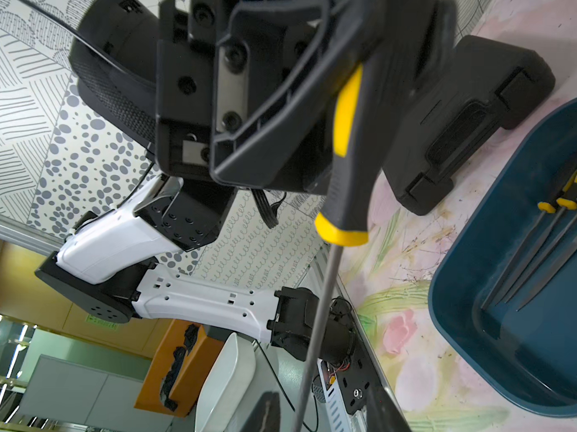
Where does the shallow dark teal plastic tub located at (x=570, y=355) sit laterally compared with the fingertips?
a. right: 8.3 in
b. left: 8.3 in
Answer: a
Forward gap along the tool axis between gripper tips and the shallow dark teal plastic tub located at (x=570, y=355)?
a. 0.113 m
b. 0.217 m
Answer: a
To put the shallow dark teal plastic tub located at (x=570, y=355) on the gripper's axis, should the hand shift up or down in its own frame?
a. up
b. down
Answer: b
